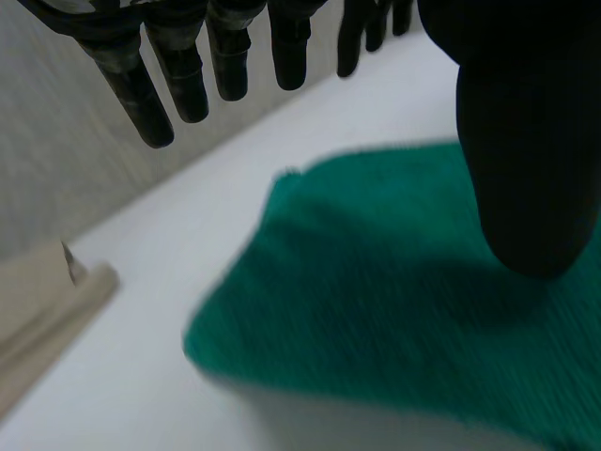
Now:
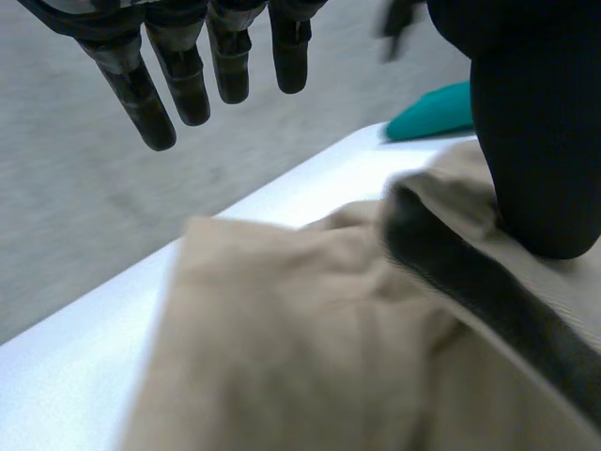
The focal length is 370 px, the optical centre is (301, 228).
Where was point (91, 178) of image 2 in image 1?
[91, 108]
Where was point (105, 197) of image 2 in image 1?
[107, 129]
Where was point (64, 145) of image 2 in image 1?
[58, 73]
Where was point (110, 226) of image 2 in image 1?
[115, 159]
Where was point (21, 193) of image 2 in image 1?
[22, 125]
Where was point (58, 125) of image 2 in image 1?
[49, 51]
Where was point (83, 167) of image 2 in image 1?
[81, 97]
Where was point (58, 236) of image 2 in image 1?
[65, 169]
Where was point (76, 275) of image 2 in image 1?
[87, 208]
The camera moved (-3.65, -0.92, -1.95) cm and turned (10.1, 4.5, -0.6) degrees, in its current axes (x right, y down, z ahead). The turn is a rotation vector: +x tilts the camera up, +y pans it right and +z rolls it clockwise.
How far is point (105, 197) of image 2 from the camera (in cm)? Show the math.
In image 1: (107, 129)
Lens distortion: small
With the camera's turn undone = (107, 129) rotated by (-10.1, -4.5, 0.6) degrees = (76, 191)
Parallax in x = 76 - 105 = -29 px
Pixels from centre = 76 - 301 = -225 px
Depth = (focal length × move right - pixels from centre × move ahead) / parallax = (370 × (-3.65) - (-225) × (-1.95)) / (-29) = (-1350.5 - 438.75) / (-29) = -1789.25 / (-29) = 61.7 cm
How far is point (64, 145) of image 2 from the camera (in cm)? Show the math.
In image 1: (58, 73)
Lens distortion: small
With the camera's turn undone = (58, 73) rotated by (-10.1, -4.5, 0.6) degrees = (31, 136)
Parallax in x = 31 - 64 = -33 px
Pixels from centre = 31 - 301 = -270 px
Depth = (focal length × move right - pixels from centre × move ahead) / parallax = (370 × (-3.65) - (-270) × (-1.95)) / (-33) = (-1350.5 - 526.5) / (-33) = -1877 / (-33) = 56.9 cm
